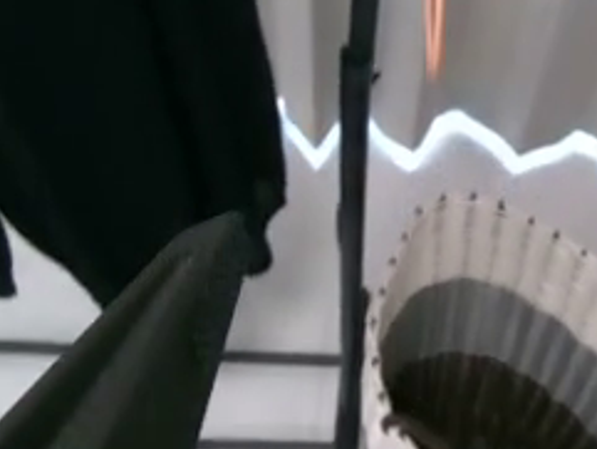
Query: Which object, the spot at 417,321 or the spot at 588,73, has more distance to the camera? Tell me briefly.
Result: the spot at 588,73
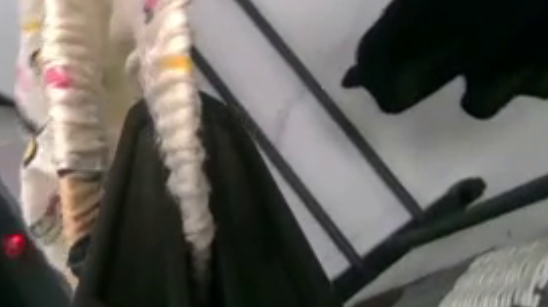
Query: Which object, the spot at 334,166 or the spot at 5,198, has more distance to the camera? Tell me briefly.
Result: the spot at 334,166
